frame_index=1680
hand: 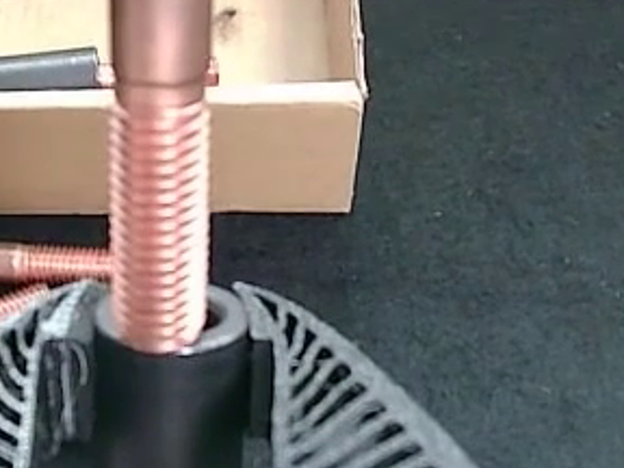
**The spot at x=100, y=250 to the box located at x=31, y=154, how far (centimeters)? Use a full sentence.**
The direct distance between the spot at x=100, y=250 and the box located at x=31, y=154 works out to 3.1cm.

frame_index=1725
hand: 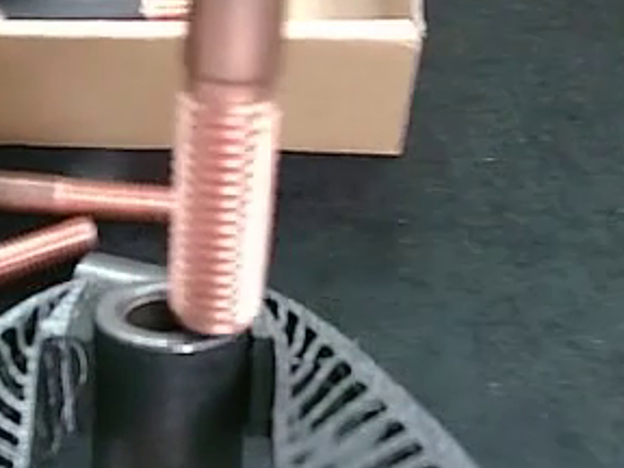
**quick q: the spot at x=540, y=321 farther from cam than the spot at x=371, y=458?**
Yes

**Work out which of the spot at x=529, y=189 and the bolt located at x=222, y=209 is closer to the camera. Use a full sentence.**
Looking at the spot at x=529, y=189 and the bolt located at x=222, y=209, what sits nearer the lens is the bolt located at x=222, y=209.

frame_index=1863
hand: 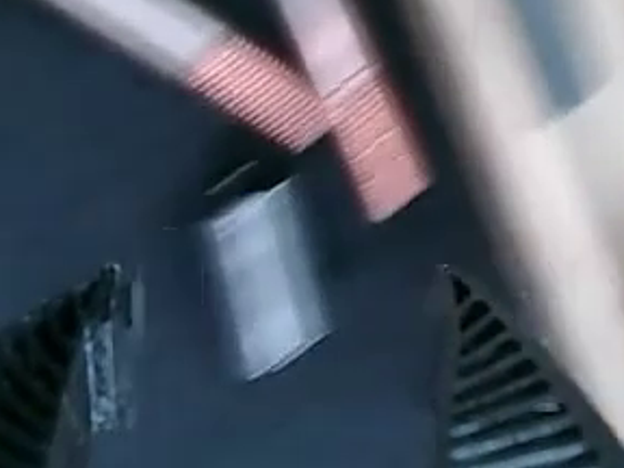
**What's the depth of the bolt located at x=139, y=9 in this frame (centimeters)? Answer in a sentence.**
The distance from the camera to the bolt located at x=139, y=9 comes out to 17.4cm.

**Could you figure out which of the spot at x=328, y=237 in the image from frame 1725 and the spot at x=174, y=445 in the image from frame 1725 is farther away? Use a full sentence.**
In terms of distance to the camera, between the spot at x=328, y=237 in the image from frame 1725 and the spot at x=174, y=445 in the image from frame 1725 the larger belongs to the spot at x=328, y=237 in the image from frame 1725.

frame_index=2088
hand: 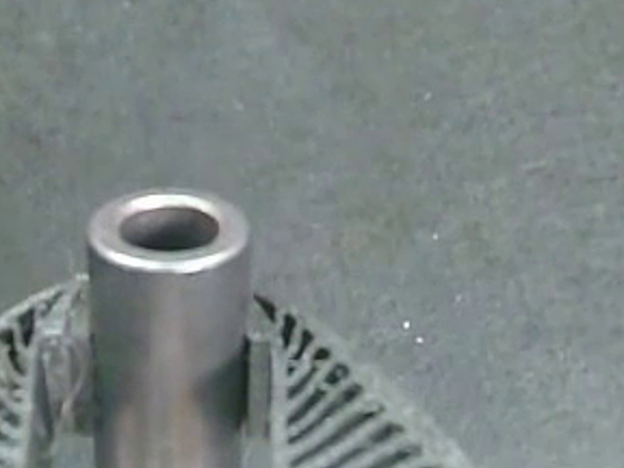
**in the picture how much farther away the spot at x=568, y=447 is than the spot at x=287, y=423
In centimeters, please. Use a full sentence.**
Compared with the spot at x=287, y=423, the spot at x=568, y=447 is farther from the lens by 10.7cm.

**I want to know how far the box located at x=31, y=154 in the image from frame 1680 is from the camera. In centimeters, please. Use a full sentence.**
The box located at x=31, y=154 in the image from frame 1680 appears at a camera distance of 22.0cm.

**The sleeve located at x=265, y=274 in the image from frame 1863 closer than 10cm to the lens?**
No

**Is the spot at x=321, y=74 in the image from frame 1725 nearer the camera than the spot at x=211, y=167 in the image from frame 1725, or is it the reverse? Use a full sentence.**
Between the spot at x=321, y=74 in the image from frame 1725 and the spot at x=211, y=167 in the image from frame 1725, the one that comes first in depth is the spot at x=211, y=167 in the image from frame 1725.

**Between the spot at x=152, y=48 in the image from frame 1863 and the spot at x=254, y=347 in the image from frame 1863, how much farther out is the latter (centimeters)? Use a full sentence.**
Subtracting the depth of the spot at x=152, y=48 in the image from frame 1863 from that of the spot at x=254, y=347 in the image from frame 1863 gives 3.4cm.

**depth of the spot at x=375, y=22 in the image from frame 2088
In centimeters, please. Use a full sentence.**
Along the camera's viewing axis, the spot at x=375, y=22 in the image from frame 2088 is 22.4cm out.

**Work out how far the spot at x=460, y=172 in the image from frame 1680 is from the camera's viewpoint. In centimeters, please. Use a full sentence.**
In camera coordinates, the spot at x=460, y=172 in the image from frame 1680 has a depth of 25.8cm.

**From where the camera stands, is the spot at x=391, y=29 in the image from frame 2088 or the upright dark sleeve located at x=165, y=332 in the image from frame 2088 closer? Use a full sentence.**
Comparing the spot at x=391, y=29 in the image from frame 2088 with the upright dark sleeve located at x=165, y=332 in the image from frame 2088, the nearer to the camera is the upright dark sleeve located at x=165, y=332 in the image from frame 2088.

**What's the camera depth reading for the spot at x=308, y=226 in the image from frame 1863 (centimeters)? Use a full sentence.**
The camera is separated from the spot at x=308, y=226 in the image from frame 1863 by 20.2cm.

